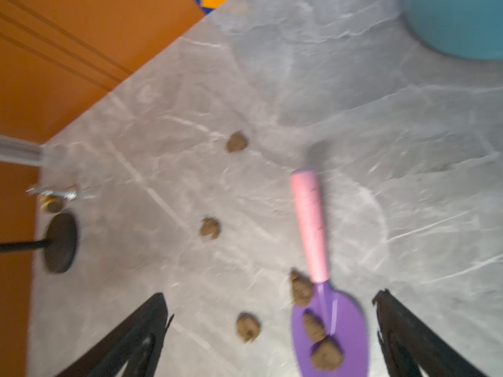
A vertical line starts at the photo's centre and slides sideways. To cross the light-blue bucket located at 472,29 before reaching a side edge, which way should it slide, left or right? right
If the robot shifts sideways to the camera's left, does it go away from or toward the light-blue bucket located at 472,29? away from
